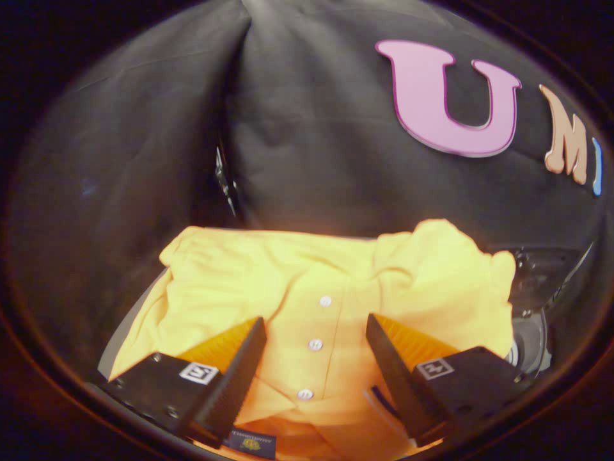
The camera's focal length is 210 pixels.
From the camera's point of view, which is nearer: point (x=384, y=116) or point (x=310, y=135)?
Point (x=384, y=116)

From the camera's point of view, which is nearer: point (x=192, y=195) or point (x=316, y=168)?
Point (x=192, y=195)

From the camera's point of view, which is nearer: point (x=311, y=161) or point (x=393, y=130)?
Point (x=393, y=130)

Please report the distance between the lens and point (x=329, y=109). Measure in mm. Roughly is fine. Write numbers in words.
Three hundred thirty-eight millimetres

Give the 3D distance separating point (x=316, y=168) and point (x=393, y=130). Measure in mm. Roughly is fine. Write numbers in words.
One hundred eighty-four millimetres

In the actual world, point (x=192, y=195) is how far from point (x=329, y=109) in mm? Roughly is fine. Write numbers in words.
Three hundred twenty-four millimetres

